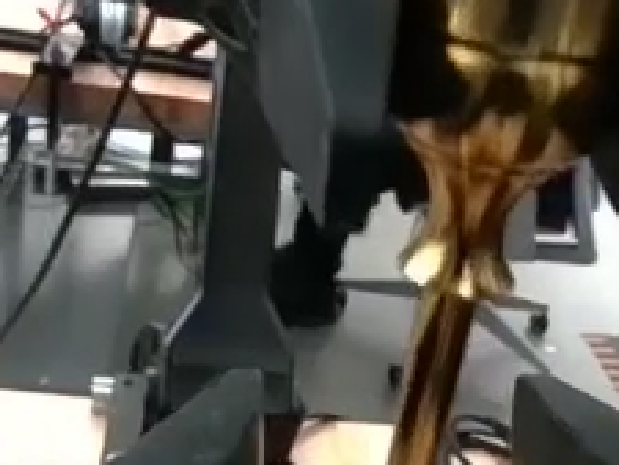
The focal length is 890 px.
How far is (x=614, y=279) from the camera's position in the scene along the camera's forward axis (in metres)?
2.946

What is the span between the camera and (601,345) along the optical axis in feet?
8.155

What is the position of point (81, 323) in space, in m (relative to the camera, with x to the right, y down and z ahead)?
(-0.551, 0.221, 2.151)

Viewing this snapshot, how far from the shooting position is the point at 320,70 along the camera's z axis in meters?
0.081

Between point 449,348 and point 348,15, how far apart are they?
35mm

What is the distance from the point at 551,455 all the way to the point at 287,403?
398mm

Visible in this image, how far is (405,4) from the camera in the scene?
0.280 ft

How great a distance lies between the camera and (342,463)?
2.158 ft

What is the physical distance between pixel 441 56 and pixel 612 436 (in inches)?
1.57

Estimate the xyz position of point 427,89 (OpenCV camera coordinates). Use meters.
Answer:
(0.011, -0.013, 0.084)

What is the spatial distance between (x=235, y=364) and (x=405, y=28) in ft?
1.304

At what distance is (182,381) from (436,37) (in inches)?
15.54

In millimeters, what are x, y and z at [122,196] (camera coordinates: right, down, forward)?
(-587, -110, 2815)

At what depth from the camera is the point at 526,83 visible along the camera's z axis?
0.081 m

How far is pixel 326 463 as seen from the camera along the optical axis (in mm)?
654

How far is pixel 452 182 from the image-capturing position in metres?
0.086

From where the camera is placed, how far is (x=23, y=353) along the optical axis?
1997 mm

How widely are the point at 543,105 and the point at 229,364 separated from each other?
40.0 cm
